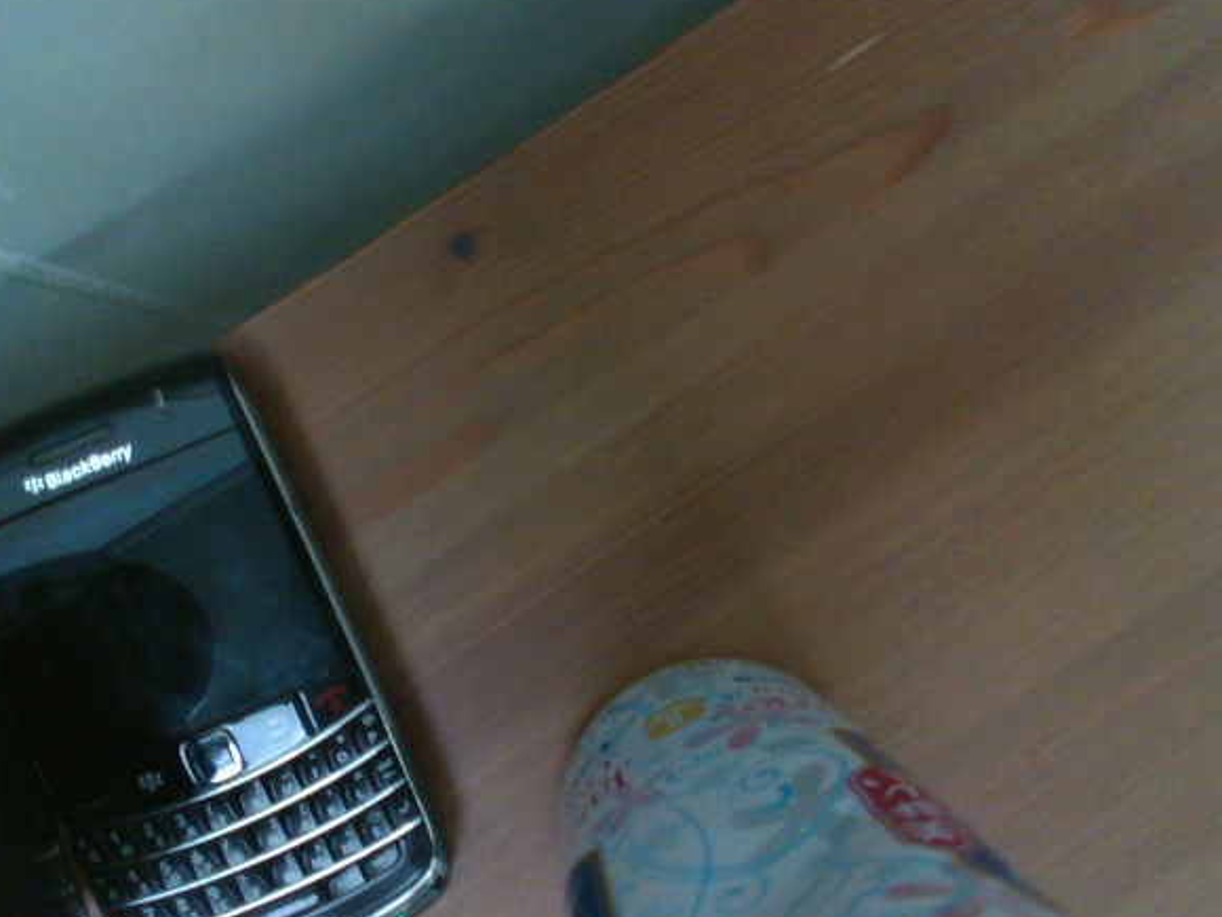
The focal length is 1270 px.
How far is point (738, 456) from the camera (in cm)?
23.1
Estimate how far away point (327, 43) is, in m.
0.230
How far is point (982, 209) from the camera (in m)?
0.231
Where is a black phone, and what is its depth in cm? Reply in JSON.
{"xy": [119, 536], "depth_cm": 21.6}
